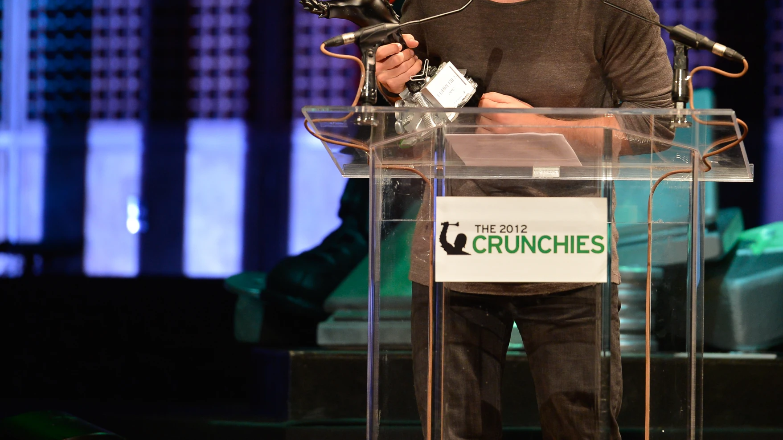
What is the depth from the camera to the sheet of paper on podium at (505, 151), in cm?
1115.3
